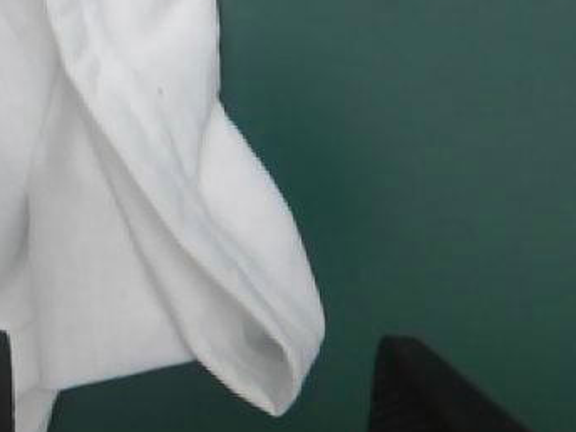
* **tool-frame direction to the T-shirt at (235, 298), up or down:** down
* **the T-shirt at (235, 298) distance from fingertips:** 11.4 cm
